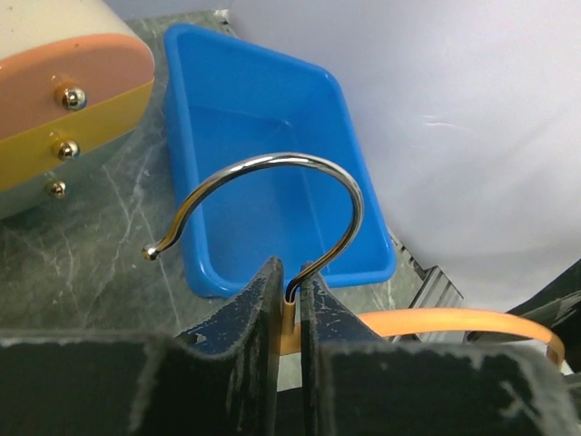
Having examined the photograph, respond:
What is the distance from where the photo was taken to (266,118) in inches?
29.21

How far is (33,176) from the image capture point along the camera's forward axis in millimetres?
391

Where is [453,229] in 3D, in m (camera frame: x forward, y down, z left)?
(0.769, 0.023, -0.328)

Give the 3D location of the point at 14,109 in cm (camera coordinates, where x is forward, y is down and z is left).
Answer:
(30.0, -8.1, 20.5)

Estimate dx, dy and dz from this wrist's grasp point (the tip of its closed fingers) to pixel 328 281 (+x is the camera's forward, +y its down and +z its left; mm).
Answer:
(353, 63, -48)

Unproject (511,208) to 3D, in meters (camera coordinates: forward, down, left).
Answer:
(0.680, -0.017, -0.397)

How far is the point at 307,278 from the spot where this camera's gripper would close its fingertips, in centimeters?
3.1

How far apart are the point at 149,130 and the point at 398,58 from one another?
1.429 feet

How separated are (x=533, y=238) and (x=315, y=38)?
1.808 feet

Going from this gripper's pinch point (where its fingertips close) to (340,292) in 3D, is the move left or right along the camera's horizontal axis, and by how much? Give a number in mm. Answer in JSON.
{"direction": "right", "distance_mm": 86}

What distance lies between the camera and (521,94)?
1.931ft

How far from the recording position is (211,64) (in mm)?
612

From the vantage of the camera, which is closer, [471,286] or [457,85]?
[457,85]

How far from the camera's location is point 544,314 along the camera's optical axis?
0.712 feet

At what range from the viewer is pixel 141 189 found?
1.818 feet

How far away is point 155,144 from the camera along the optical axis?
23.51 inches

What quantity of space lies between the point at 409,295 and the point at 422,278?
0.249 feet

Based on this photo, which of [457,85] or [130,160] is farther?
[457,85]

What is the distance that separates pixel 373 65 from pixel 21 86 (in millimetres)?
577

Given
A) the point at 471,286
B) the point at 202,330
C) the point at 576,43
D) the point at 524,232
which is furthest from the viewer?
the point at 471,286

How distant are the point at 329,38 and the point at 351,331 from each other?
754 millimetres

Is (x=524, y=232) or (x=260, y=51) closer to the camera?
(x=260, y=51)

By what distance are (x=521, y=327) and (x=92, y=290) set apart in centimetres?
44.5

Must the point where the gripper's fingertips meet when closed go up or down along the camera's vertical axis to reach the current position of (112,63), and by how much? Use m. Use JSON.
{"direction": "up", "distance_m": 0.151}

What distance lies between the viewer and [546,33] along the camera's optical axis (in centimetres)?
53.4

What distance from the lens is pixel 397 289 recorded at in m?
0.745

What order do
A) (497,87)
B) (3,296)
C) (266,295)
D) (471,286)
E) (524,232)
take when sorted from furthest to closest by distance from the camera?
(471,286) → (524,232) → (497,87) → (3,296) → (266,295)
